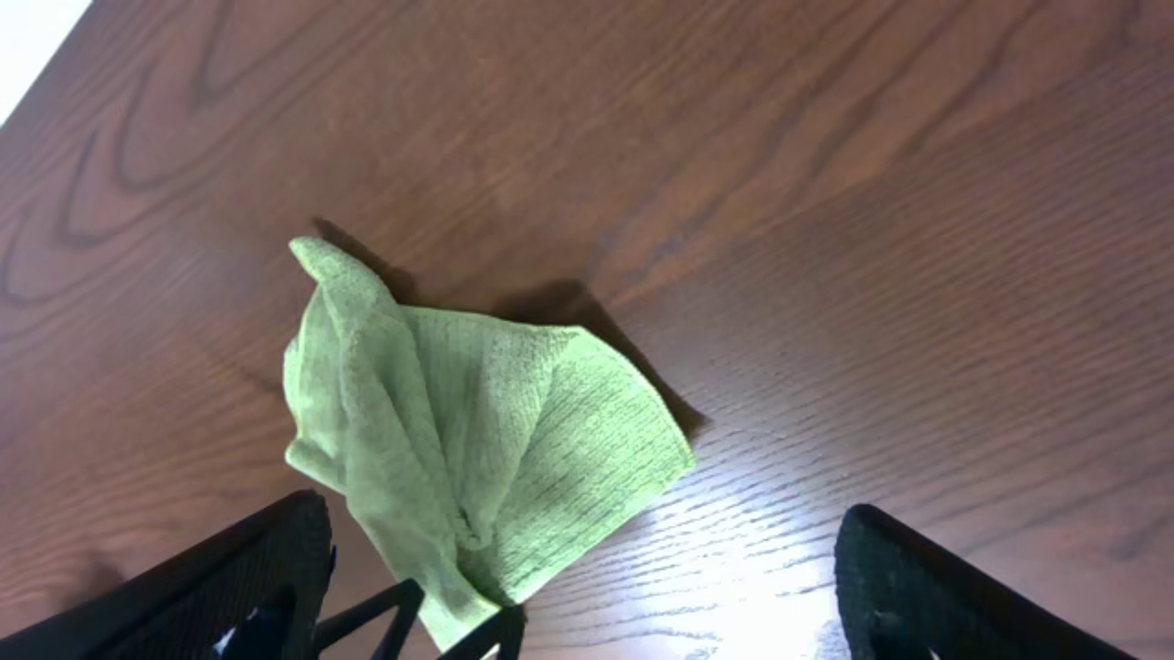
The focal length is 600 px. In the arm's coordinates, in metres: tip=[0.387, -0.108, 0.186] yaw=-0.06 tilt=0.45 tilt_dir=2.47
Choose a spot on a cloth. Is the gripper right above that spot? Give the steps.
Cloth: at (490, 437)
Spot straight below the gripper: (741, 334)
Gap right in the image ≈ -0.121 m
Gap up in the image ≈ -0.059 m
Image right, in the arm's axes = (cos(yaw), sin(yaw)) = (cos(-0.06), sin(-0.06)) = (0.998, -0.060)
Image up, in the arm's axes = (-sin(yaw), cos(yaw)) = (0.060, 0.998)
Move = gap right × image right + gap up × image up = -0.121 × (0.998, -0.060) + (-0.059) × (0.060, 0.998) = (-0.124, -0.052) m
Goal = tip + move = (0.387, -0.108) + (-0.124, -0.052) = (0.263, -0.160) m
Length of the move = √((-0.124)² + (-0.052)²) = 0.134 m
Lined up (within 0.02 m)? 0.134 ≥ 0.02, so no
